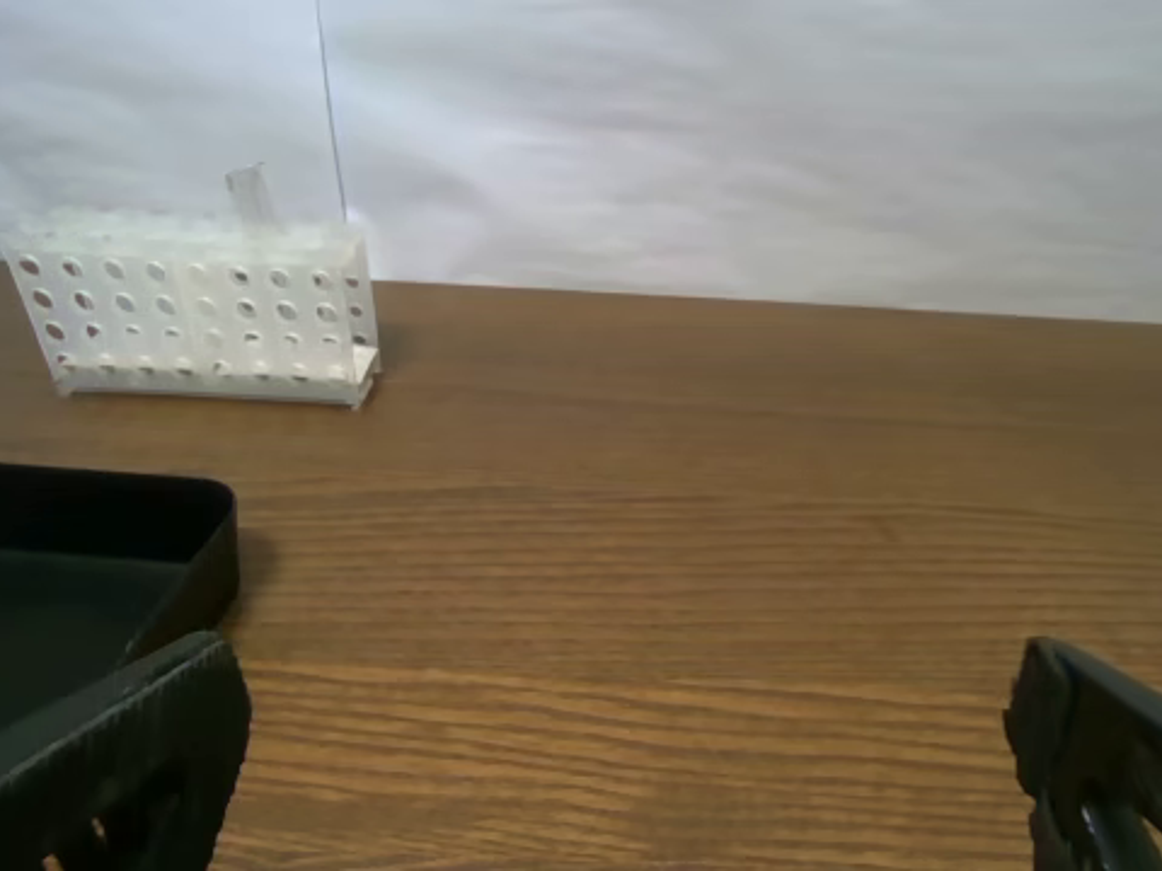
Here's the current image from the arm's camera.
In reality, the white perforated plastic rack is 0.098m wide.
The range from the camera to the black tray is 0.336m.
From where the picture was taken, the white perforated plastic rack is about 0.436m away.
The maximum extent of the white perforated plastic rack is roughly 0.187m.
